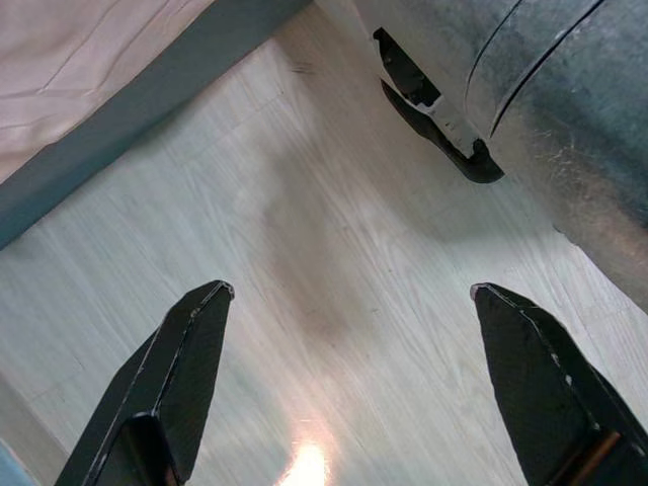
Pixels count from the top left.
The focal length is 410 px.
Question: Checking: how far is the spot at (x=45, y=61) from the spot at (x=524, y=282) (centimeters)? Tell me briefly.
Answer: About 52.1 cm, straight-line.

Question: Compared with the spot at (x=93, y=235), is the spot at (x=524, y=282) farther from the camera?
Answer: nope

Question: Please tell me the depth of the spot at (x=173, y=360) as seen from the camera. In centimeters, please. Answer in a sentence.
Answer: That's 7.3 cm.

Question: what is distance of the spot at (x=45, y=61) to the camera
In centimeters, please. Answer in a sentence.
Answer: The depth is 25.3 cm.

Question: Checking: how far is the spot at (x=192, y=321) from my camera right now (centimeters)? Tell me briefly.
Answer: 8.3 cm or so.

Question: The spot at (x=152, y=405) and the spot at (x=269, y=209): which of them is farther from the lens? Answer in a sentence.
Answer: I'd go with the spot at (x=269, y=209).

